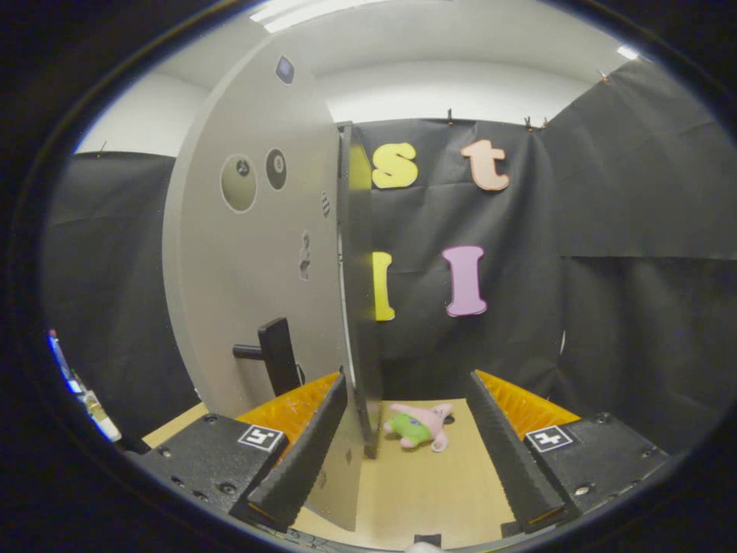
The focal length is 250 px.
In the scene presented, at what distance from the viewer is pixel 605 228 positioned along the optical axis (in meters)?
0.565

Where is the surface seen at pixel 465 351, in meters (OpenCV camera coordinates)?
(0.379, 0.342, 0.903)

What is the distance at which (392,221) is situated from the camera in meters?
0.920

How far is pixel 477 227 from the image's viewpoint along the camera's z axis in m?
0.866

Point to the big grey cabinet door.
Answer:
(251, 254)

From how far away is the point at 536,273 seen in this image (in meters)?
0.816

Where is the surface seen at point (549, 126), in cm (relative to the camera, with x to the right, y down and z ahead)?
(75.5, -79.3, 69.5)

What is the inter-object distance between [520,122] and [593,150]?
1.321 feet

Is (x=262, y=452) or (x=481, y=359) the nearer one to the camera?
(x=262, y=452)

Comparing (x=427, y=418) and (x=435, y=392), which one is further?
(x=435, y=392)

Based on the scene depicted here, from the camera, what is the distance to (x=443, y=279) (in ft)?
2.958

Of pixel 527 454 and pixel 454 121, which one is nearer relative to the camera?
pixel 527 454

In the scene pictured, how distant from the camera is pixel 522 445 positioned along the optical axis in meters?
0.060

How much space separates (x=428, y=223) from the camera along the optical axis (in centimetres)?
90.5

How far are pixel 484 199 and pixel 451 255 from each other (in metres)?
0.291

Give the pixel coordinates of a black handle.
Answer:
(274, 355)

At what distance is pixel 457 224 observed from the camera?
889 mm

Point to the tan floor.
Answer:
[436,491]

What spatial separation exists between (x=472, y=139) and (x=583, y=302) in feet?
2.896

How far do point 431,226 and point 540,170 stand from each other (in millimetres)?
573
